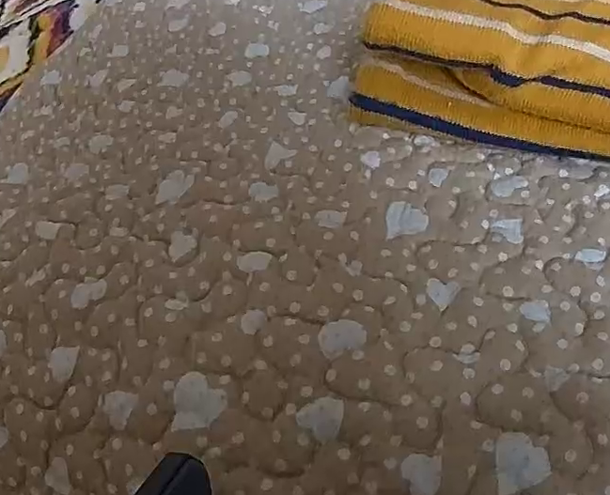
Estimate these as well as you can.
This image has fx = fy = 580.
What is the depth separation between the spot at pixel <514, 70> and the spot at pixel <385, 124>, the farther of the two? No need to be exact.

Roughly 4 cm.

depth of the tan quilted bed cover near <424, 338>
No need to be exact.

Roughly 17 cm.

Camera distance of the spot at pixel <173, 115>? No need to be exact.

Roughly 28 cm.

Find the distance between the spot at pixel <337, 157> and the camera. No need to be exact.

Roughly 24 cm.

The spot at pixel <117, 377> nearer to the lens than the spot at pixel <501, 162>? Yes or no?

Yes.

